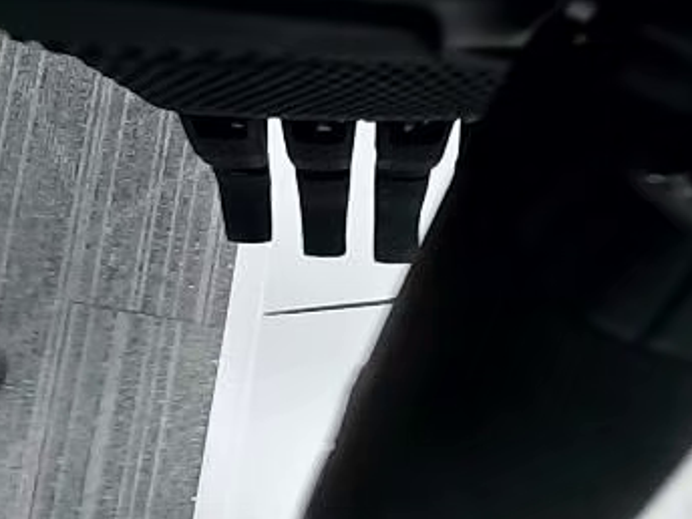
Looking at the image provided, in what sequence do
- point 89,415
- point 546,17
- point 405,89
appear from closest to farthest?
point 546,17, point 405,89, point 89,415

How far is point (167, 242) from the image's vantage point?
0.66 metres

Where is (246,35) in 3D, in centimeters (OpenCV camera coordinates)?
(-1.0, -2.3, 6.4)

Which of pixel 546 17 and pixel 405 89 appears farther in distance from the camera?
pixel 405 89

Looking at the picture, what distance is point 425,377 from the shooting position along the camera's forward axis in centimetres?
6.2

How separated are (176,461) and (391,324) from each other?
0.63m

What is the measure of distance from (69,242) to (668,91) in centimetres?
63.4

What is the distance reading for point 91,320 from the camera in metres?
0.61

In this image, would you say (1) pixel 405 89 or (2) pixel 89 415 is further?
(2) pixel 89 415

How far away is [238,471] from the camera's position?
0.56 metres

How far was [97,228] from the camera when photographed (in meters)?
0.62

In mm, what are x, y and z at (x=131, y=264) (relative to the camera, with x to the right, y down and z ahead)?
(-224, 6, 634)

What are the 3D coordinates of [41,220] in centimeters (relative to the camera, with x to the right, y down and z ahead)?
(-29.9, -3.8, 60.0)

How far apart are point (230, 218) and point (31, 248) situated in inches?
20.56

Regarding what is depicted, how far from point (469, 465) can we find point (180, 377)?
2.029ft

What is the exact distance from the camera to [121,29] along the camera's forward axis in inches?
2.51

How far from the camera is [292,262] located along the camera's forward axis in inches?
21.69

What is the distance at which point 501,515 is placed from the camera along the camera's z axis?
65 millimetres

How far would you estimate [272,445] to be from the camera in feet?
1.68

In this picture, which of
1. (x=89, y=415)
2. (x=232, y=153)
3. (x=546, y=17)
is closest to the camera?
(x=546, y=17)

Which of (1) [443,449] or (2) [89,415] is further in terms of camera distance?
(2) [89,415]

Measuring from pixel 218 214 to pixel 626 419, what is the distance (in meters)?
0.65
